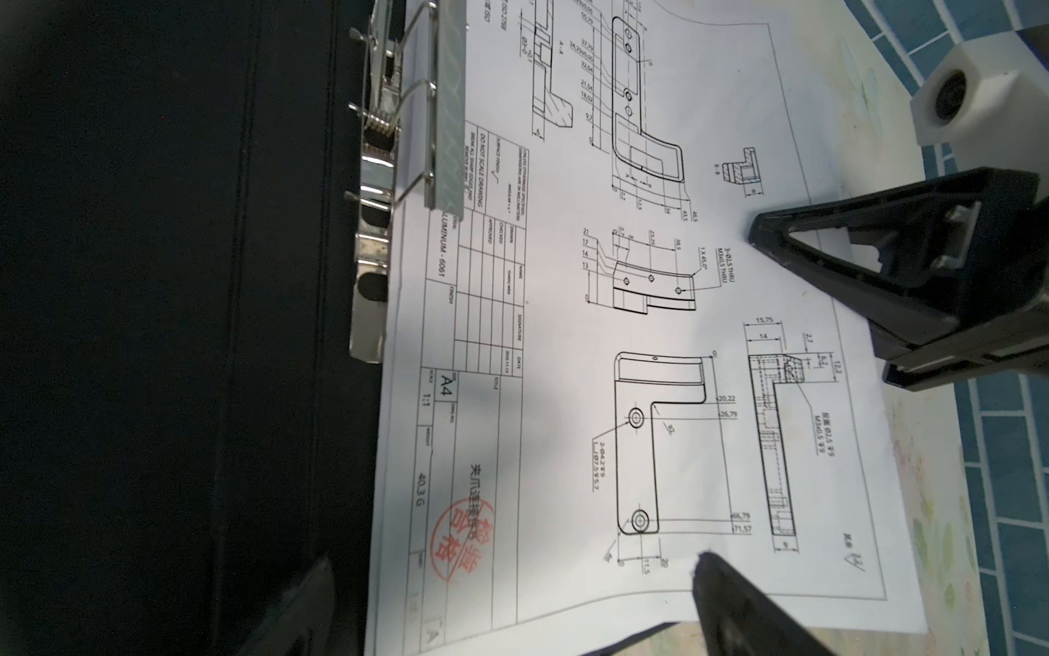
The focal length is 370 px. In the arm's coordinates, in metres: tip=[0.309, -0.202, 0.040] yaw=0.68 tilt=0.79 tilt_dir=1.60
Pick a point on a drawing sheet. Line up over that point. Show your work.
Drawing sheet: pixel (653, 340)
Going straight down, the gripper lands at: (465, 539)
Error right in the picture ≈ 0.092 m
Error up in the picture ≈ 0.067 m
Picture right, in the arm's axes = (cos(yaw), sin(yaw)) = (cos(0.68), sin(0.68)) = (0.778, 0.629)
Picture up, in the arm's axes = (-sin(yaw), cos(yaw)) = (-0.629, 0.778)
Move = error right × picture right + error up × picture up = 0.092 × (0.778, 0.629) + 0.067 × (-0.629, 0.778) = (0.029, 0.110) m
Target = tip + move = (0.309, -0.202) + (0.029, 0.110) = (0.338, -0.092) m
Length of the move = √(0.029² + 0.110²) = 0.114 m
Lined up before moving (within 0.02 m)? 0.114 ≥ 0.02, so no
